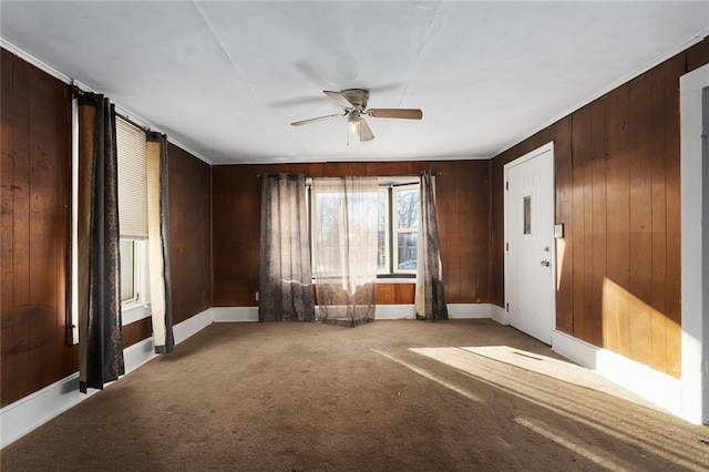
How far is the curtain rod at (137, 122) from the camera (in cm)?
333.4
